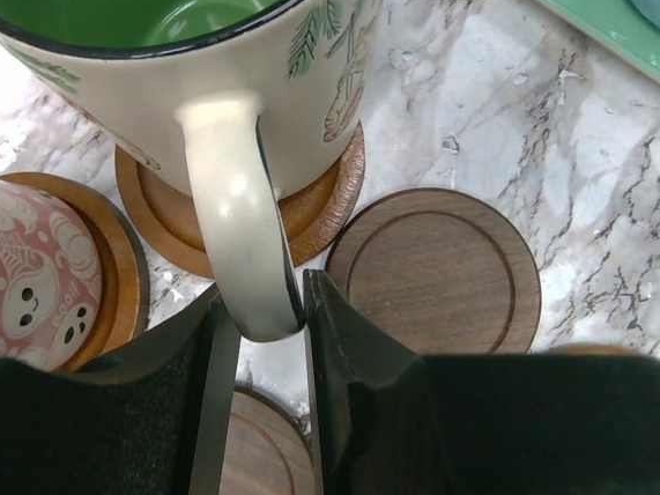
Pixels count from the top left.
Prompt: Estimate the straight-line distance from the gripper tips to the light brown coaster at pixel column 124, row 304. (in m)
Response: 0.084 metres

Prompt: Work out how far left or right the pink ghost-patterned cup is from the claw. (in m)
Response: 0.081 metres left

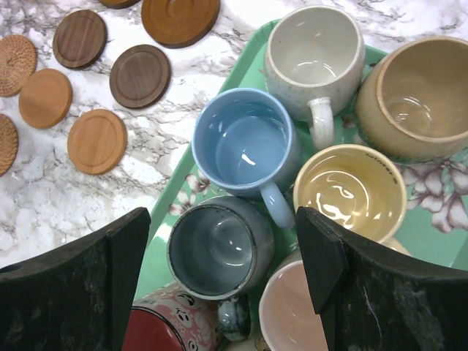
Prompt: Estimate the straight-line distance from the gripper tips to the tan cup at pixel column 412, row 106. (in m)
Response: 0.246 metres

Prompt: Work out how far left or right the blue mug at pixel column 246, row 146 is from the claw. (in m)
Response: 0.022 metres right

